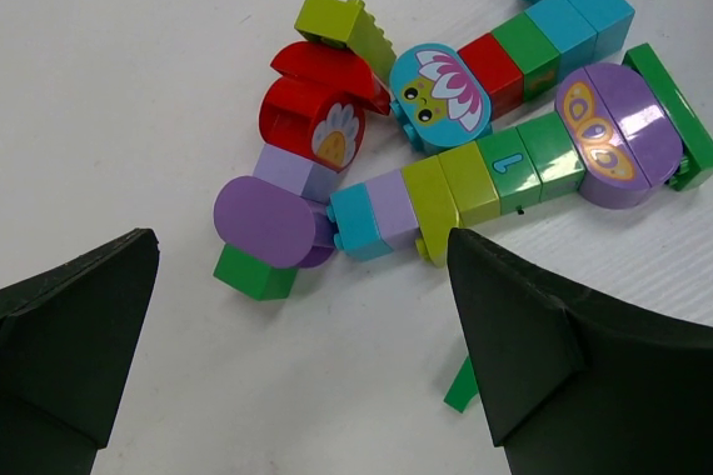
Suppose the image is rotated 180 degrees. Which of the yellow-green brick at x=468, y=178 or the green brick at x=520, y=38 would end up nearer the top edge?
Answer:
The yellow-green brick
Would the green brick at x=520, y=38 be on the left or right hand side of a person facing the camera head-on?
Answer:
Left
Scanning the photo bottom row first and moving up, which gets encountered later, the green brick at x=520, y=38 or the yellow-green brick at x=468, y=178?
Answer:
The green brick
